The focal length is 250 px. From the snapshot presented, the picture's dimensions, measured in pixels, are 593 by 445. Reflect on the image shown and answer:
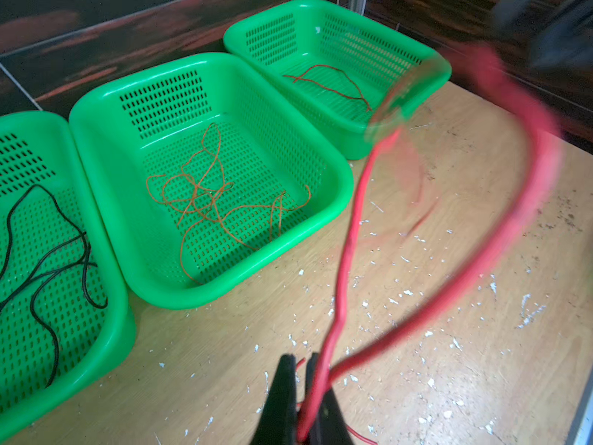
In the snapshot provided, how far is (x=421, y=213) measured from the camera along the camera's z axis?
39.2cm

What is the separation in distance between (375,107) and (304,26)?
0.25 metres

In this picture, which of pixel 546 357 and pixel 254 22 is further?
pixel 254 22

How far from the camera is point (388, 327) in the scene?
1.007 ft

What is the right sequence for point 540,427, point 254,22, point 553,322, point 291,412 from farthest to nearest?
point 254,22, point 553,322, point 540,427, point 291,412

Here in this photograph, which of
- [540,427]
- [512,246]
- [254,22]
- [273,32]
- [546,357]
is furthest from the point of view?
[273,32]

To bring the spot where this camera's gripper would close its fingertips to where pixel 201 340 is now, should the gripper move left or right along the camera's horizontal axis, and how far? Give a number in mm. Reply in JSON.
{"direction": "left", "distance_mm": 114}

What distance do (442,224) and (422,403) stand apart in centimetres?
23.3

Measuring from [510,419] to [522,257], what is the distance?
20.3cm

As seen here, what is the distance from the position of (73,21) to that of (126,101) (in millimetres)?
99

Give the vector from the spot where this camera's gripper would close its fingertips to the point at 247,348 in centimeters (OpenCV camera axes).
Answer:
(-5.8, 8.7, 20.0)

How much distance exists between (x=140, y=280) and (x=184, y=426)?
151 mm

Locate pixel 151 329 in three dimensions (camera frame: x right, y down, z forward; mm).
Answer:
(-175, 122, 303)

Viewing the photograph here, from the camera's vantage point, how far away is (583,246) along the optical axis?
0.37 meters

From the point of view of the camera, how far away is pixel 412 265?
1.143 feet

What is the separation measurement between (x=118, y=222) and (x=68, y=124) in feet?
0.62

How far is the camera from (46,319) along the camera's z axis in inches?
11.85

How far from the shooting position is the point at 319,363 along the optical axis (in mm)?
82

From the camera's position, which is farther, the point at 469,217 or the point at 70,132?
the point at 469,217

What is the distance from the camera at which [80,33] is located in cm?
36.2

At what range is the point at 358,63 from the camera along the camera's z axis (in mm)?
547

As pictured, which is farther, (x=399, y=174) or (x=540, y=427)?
(x=399, y=174)

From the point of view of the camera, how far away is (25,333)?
293mm

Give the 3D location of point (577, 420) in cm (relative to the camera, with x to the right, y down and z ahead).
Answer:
(30.4, 20.0, 26.1)

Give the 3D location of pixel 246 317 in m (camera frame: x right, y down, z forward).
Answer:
(-0.061, 0.111, 0.311)

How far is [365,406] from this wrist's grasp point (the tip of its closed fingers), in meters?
0.23

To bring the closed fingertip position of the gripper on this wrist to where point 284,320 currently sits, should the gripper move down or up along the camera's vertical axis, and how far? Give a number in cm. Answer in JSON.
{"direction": "down", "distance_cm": 6.2}
